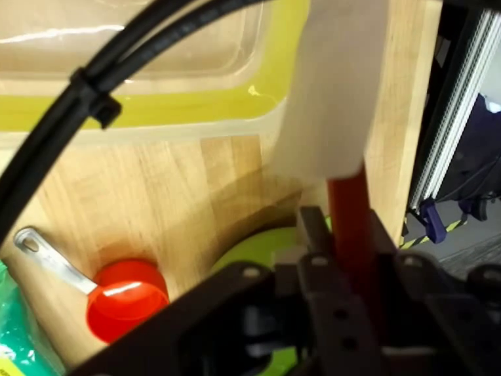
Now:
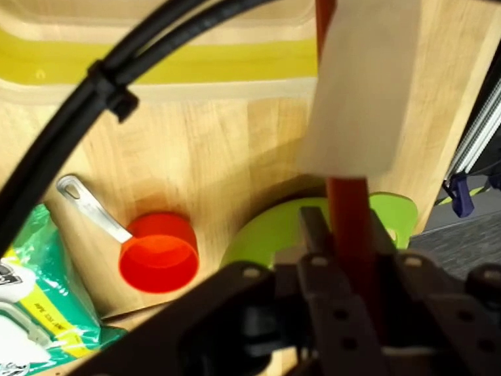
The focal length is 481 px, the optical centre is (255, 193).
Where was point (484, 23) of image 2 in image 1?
[415, 42]
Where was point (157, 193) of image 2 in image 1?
[120, 239]
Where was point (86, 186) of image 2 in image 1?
[45, 238]
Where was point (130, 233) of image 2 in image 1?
[96, 283]
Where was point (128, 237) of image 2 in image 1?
[94, 287]
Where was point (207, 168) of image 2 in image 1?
[168, 208]
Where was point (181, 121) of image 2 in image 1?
[135, 162]
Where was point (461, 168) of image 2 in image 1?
[428, 194]
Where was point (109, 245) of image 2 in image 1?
[76, 299]
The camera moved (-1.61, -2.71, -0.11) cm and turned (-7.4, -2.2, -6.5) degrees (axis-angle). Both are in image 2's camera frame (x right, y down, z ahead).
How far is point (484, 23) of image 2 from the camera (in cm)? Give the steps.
In image 1: (415, 42)
Lens distortion: small
Without the rotation = (415, 42) rotated by (7.4, 2.2, 6.5) degrees = (465, -10)
Shift in y = -10 - 23 = -33 px
Pixels from centre = -10 - 193 = -203 px
Depth = (focal length * move down - pixels from centre * move ahead) / shift = (481 * (-2.71) - (-203) * (-0.11)) / (-33) = (-1303.51 - 22.33) / (-33) = -1325.84 / (-33) = 40.2 cm
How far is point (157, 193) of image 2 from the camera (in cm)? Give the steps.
In image 1: (120, 239)
Lens distortion: small
Without the rotation = (120, 239) rotated by (7.4, 2.2, 6.5) degrees = (139, 162)
Shift in y = 162 - 193 = -31 px
Pixels from centre = 162 - 193 = -31 px
Depth = (focal length * move down - pixels from centre * move ahead) / shift = (481 * (-2.71) - (-31) * (-0.11)) / (-31) = (-1303.51 - 3.41) / (-31) = -1306.92 / (-31) = 42.2 cm
